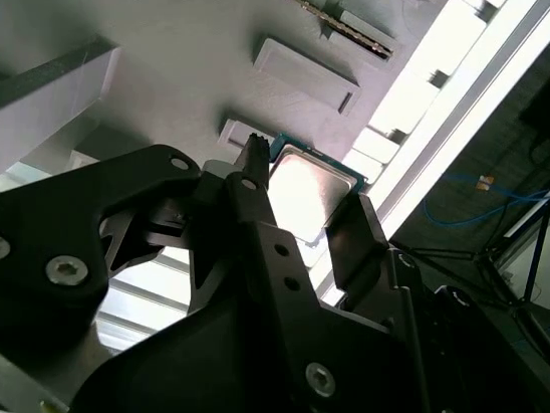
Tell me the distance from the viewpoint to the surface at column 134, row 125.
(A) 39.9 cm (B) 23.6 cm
(B) 23.6 cm
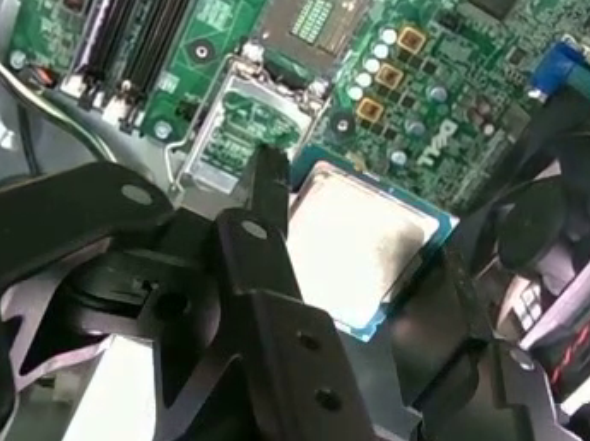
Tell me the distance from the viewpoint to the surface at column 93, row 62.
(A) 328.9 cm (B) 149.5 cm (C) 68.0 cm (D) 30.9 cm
(D) 30.9 cm
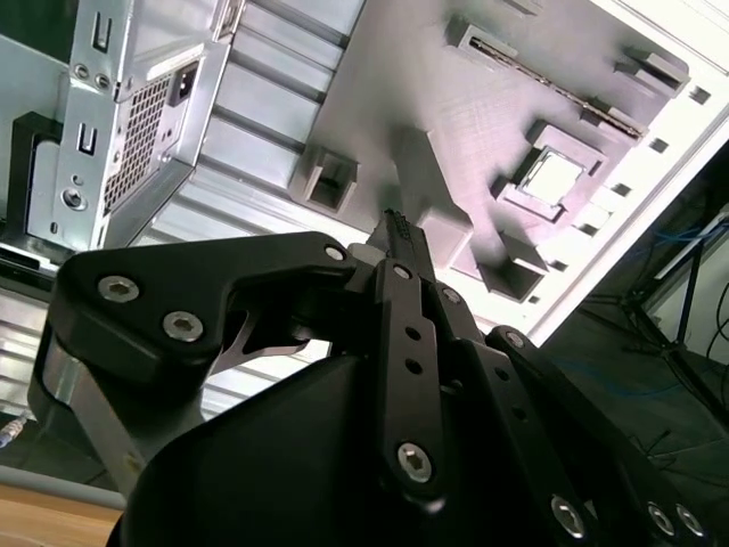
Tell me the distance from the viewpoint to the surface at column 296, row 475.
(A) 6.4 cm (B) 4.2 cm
(A) 6.4 cm
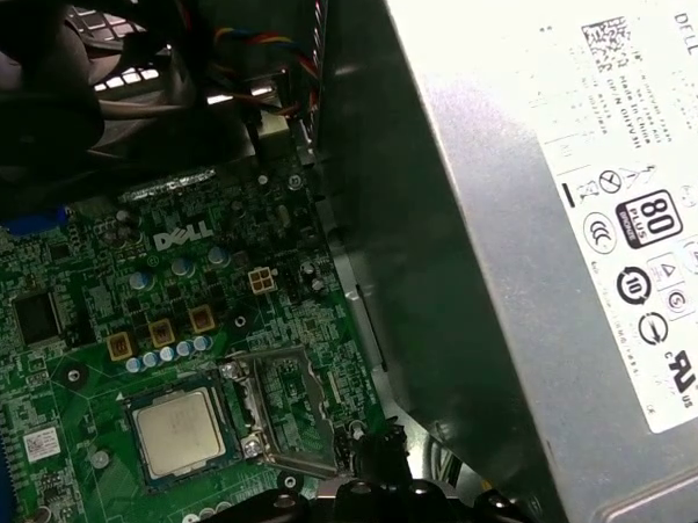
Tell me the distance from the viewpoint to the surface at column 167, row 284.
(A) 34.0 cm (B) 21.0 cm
(B) 21.0 cm
